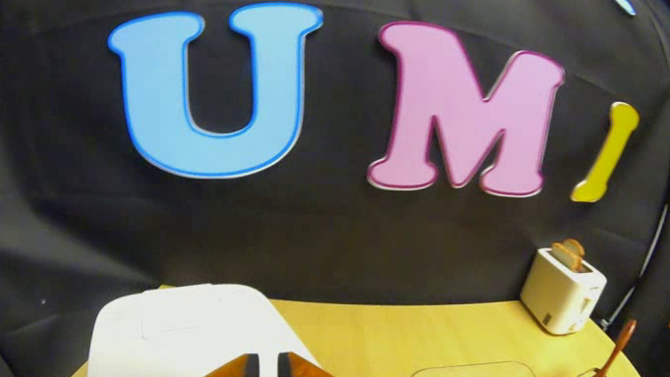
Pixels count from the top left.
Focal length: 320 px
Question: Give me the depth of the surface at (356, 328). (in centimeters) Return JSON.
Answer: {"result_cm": 58.5}

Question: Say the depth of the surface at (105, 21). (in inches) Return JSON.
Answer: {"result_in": 13.8}

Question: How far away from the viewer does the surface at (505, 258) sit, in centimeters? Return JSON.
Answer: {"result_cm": 62.0}

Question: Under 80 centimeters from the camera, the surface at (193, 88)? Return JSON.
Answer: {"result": true}

